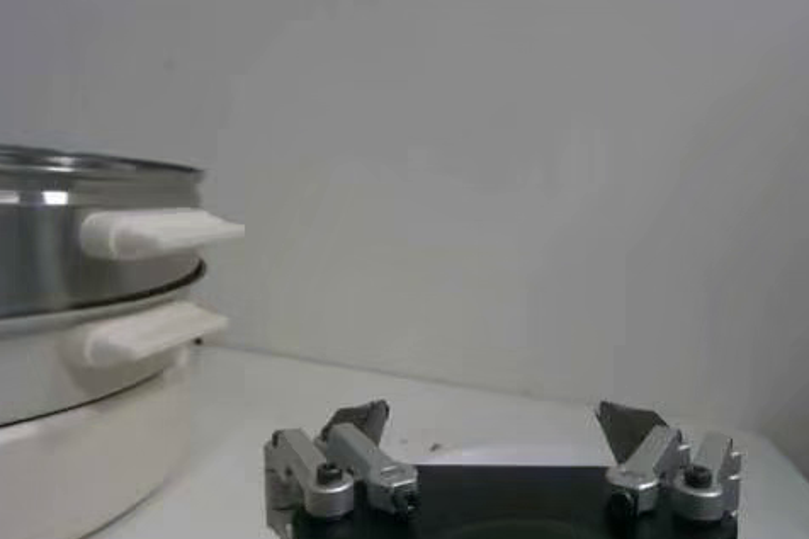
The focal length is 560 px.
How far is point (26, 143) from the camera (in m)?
0.678
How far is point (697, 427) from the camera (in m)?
0.608
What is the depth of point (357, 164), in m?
0.619
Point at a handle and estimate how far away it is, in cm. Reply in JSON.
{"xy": [131, 233], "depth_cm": 28.2}
